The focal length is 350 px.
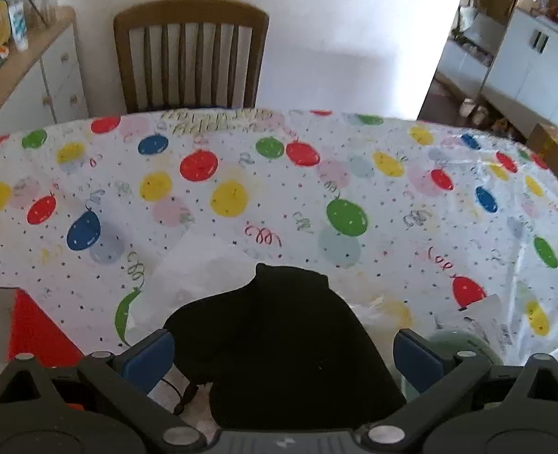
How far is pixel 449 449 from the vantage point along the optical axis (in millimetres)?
47

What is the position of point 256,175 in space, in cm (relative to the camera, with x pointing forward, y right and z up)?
(38.4, -2.4, 5.7)

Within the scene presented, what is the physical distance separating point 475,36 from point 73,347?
311.2cm

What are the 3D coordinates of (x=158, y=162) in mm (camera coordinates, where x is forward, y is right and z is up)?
(383, -138, 75)

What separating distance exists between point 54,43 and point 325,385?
918 mm

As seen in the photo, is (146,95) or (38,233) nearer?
(38,233)

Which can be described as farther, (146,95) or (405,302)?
(146,95)

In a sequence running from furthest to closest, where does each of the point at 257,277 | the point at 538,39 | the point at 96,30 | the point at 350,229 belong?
the point at 538,39 > the point at 96,30 > the point at 350,229 > the point at 257,277

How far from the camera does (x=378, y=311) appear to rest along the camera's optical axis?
293mm

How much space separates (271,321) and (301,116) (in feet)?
1.141

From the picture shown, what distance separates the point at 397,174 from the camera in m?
0.423

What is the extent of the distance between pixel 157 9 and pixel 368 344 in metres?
1.005

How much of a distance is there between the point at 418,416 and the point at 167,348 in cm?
9.7

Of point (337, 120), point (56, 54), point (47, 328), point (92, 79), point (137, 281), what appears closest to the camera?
point (47, 328)

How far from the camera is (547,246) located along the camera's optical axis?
385mm

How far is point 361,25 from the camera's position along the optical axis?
1014mm

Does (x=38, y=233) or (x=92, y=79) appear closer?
(x=38, y=233)

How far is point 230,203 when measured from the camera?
0.353 m

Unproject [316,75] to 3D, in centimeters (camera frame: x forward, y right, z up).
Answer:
(113.6, 12.6, 52.6)

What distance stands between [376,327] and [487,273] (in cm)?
16.2

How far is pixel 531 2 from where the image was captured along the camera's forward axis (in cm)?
159.0

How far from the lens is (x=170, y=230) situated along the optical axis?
1.061 feet

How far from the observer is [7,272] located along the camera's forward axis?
26.6 centimetres
